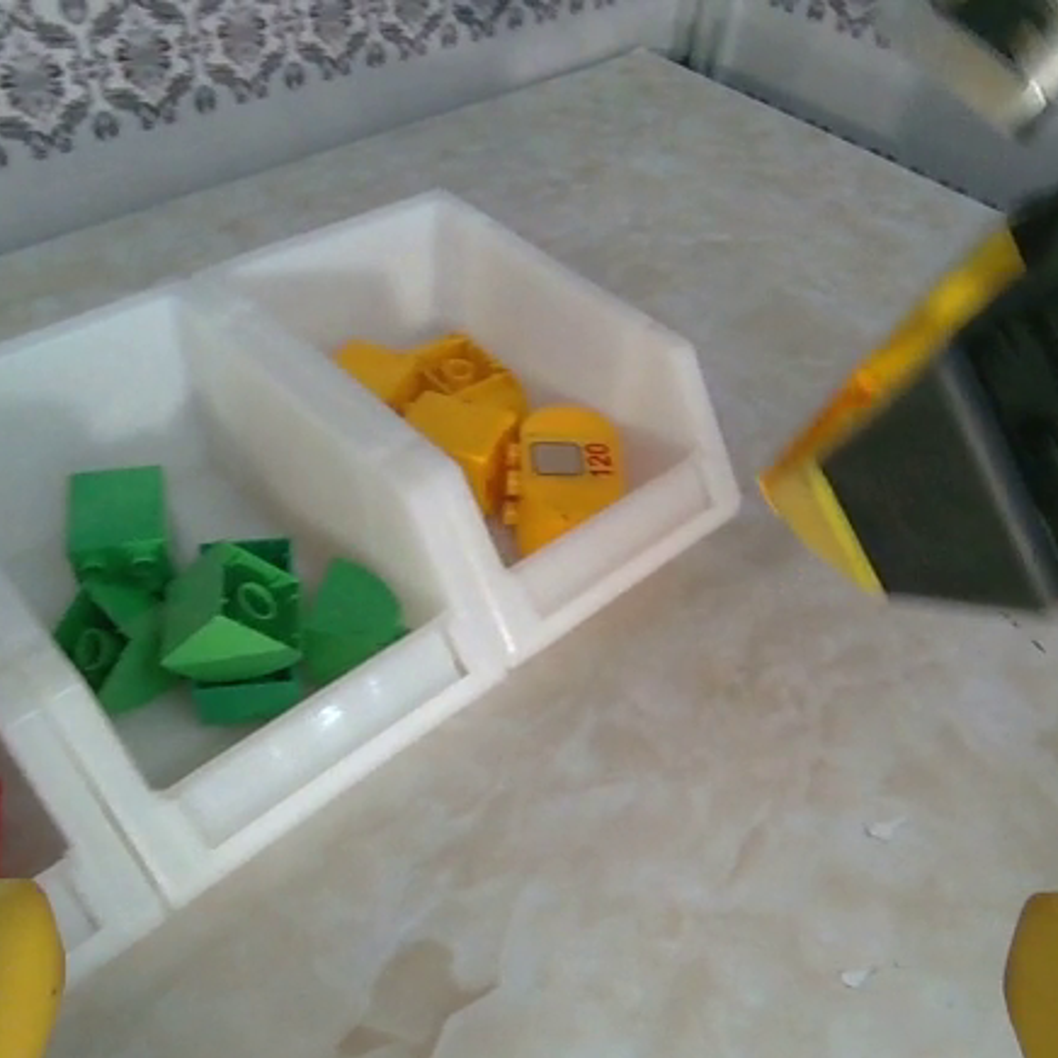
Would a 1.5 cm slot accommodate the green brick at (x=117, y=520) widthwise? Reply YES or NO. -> NO.
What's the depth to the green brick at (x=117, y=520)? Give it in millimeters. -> 323 mm.
